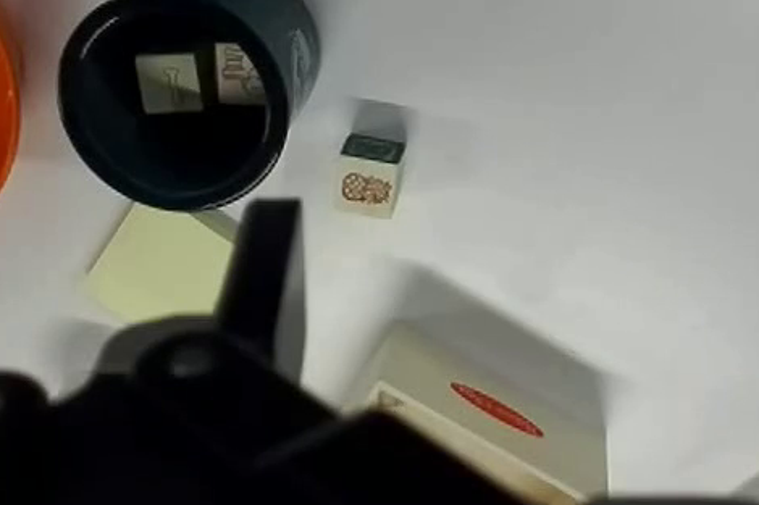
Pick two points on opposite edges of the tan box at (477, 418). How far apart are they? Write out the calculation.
Actual size ≈ 13.1 cm
Edge pixels: (370, 361), (605, 486)
Apparent size = √((605 - 370)² + (486 - 361)²) = 266 px
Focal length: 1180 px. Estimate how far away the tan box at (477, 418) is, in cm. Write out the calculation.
Depth = focal length · actual size / apparent size = 1180 · 13.1 / 266 = 58.1 cm
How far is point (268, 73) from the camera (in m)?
0.507
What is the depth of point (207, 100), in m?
0.573
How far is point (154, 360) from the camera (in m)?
0.115
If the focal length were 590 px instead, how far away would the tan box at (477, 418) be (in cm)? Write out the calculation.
Depth = focal length · actual size / apparent size = 590 · 13.1 / 266 = 29.1 cm
